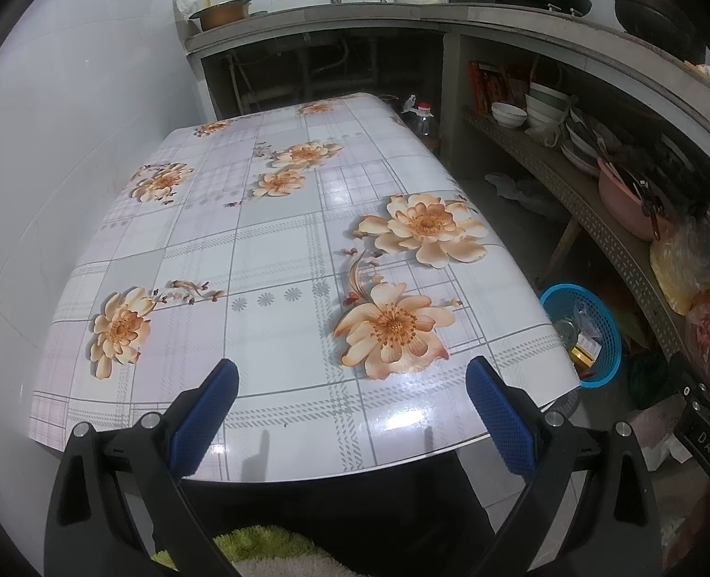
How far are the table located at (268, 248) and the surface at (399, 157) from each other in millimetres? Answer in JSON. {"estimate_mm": 233}
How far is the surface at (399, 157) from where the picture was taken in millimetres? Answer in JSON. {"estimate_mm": 375}
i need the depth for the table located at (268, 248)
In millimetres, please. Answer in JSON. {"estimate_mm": 277}
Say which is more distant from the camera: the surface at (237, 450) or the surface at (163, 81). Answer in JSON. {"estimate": "surface at (163, 81)"}
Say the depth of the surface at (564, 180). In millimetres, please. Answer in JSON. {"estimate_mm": 540}
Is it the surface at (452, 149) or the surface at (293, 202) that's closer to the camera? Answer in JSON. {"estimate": "surface at (293, 202)"}
